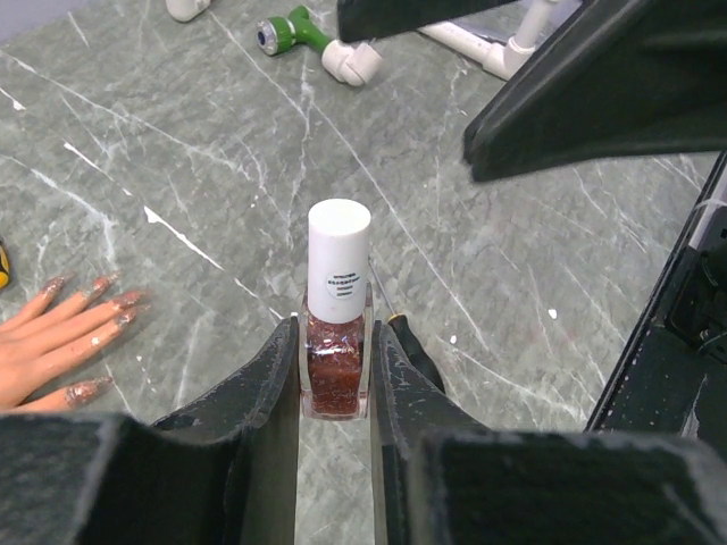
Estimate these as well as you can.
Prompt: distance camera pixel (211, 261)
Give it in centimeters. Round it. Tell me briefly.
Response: It's 44 centimeters away.

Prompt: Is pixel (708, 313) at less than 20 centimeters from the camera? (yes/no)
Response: no

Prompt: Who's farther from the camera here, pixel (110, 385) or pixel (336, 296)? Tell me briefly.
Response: Pixel (110, 385) is further.

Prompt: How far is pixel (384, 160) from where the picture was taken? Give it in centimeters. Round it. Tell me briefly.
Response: That's 53 centimeters.

